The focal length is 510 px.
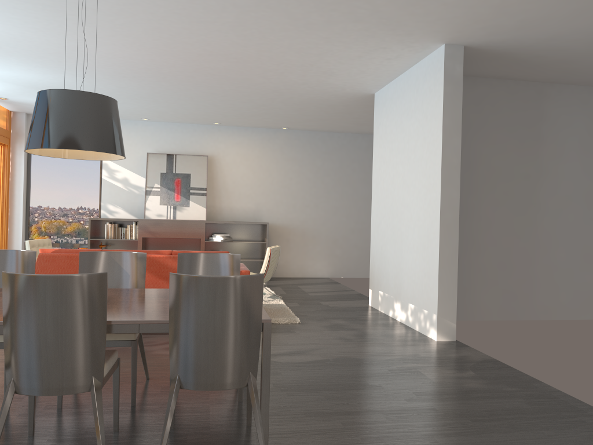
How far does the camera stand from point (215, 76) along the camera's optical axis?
6.96 m

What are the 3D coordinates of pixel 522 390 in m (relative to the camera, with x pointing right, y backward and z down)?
(1.71, -3.89, 1.30)

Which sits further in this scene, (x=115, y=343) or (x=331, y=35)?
(x=331, y=35)

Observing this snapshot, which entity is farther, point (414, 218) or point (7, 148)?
point (7, 148)

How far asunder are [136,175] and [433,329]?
23.2 ft

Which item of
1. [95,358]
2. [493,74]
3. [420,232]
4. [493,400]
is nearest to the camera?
[95,358]

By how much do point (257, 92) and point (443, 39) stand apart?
3.24 meters

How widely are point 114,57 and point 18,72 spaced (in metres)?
1.78

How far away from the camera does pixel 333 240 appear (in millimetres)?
11125

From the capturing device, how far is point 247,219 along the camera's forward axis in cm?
1080

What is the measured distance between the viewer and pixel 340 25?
5.00 metres

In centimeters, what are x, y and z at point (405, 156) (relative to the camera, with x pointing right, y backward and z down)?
(136, -640, -76)

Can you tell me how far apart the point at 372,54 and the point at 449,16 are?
1.24 meters

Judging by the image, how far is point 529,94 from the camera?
6768 mm

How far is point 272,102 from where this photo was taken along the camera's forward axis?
840cm

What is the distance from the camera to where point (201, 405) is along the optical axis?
340cm

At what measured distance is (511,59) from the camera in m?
5.91

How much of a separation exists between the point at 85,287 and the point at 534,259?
19.8ft

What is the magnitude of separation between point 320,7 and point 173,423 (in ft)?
11.8

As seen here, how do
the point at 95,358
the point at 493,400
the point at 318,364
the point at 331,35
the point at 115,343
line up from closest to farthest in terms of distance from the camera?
the point at 95,358, the point at 115,343, the point at 493,400, the point at 318,364, the point at 331,35

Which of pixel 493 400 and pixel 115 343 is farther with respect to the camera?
pixel 493 400

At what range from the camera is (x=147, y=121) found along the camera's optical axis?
10.4m

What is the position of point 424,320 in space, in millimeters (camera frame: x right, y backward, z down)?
(1428, -5743, 1141)
